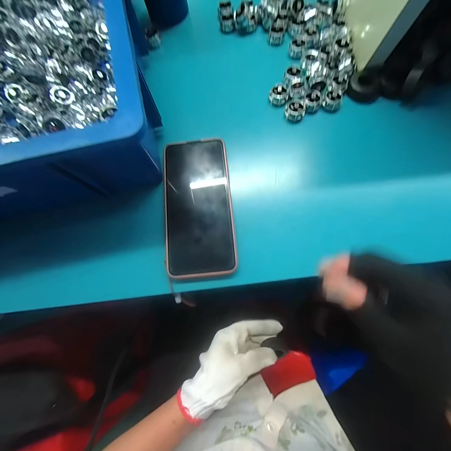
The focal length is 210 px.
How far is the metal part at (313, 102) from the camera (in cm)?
27.5
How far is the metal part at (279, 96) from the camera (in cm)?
28.2
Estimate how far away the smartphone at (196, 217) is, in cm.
24.5
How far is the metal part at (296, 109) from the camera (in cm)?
27.4
